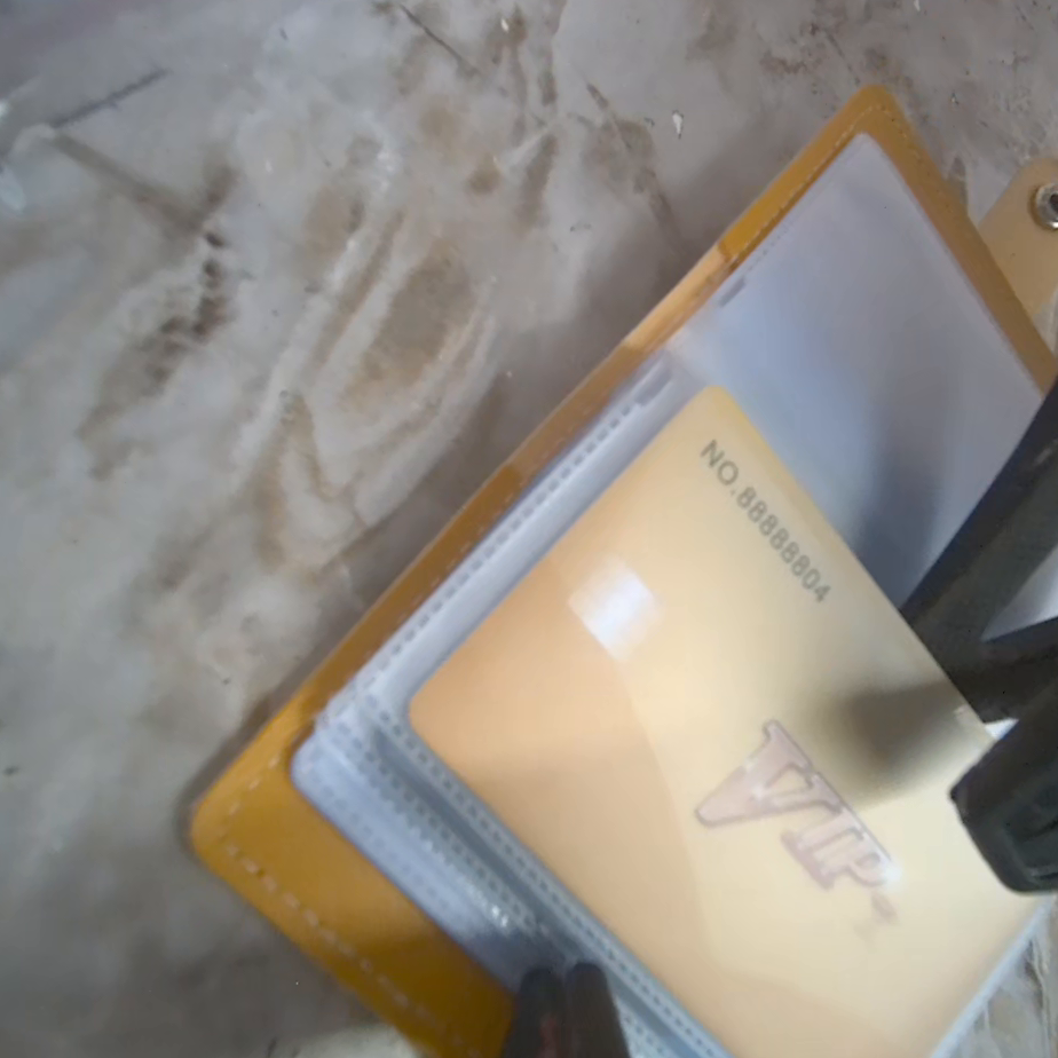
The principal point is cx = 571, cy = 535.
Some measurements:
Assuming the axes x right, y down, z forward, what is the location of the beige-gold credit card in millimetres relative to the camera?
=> (17, 16, 96)
